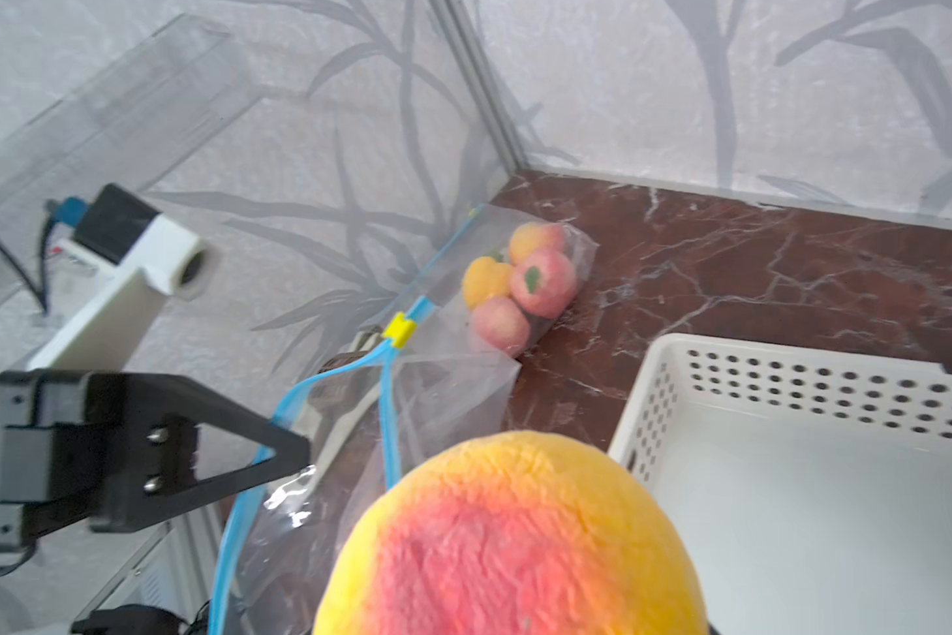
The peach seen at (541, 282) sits 49.5 cm from the camera.
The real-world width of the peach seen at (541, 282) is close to 7.2 cm.
